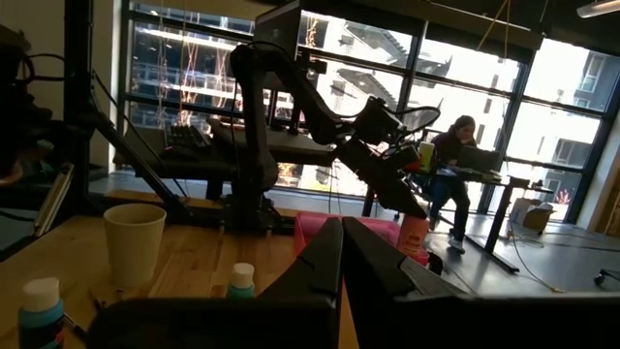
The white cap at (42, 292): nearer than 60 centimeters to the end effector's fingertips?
yes
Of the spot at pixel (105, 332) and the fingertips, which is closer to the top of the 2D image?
the fingertips
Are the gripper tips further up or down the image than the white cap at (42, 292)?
up
